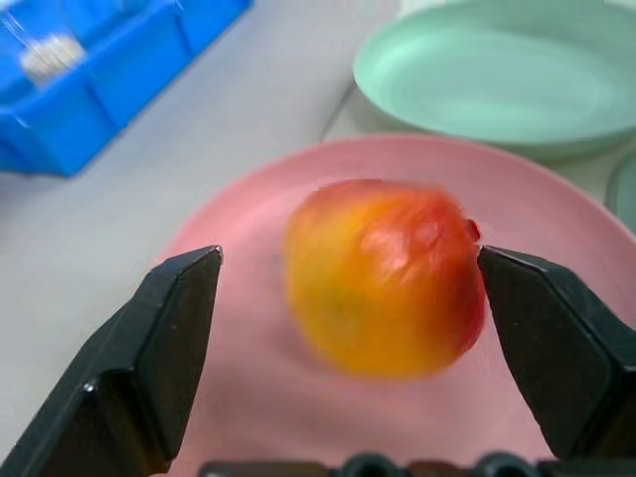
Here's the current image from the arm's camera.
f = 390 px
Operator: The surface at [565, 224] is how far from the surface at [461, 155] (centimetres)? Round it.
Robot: 6
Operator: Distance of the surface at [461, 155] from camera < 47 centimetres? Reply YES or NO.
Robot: YES.
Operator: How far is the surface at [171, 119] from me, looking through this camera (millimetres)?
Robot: 321
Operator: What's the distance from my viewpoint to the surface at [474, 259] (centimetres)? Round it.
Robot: 11
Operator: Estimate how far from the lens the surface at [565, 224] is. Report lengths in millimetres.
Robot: 162
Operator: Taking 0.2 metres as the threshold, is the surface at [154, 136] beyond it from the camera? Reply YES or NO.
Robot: YES.
